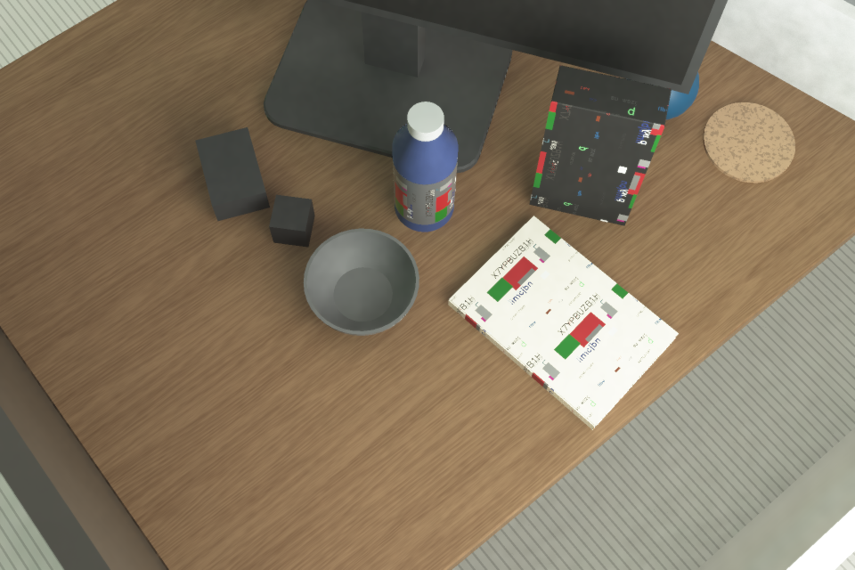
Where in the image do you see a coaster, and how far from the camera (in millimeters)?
(749, 142), 1034 millimeters

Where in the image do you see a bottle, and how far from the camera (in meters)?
(425, 169), 0.894 meters

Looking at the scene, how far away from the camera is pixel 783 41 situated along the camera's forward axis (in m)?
1.03

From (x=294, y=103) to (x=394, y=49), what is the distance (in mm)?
112

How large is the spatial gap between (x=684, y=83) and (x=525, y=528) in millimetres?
815

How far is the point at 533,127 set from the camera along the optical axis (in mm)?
1043

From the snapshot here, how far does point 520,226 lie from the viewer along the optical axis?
3.280 feet

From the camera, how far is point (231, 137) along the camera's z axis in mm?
1000

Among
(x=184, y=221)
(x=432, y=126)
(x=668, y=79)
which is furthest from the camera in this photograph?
(x=184, y=221)

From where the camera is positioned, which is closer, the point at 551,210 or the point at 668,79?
the point at 668,79

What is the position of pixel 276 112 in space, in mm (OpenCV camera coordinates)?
(-147, -168, 1035)

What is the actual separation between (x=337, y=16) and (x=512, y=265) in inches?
12.87

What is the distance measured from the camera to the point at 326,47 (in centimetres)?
106.6

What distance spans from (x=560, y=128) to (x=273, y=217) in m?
0.27

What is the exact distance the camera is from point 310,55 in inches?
41.83

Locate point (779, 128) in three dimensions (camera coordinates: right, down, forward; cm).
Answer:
(34.6, -15.3, 104.1)

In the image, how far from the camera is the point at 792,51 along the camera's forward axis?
1.03 meters

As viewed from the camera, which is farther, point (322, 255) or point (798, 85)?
point (798, 85)

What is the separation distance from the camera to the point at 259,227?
99.7 centimetres
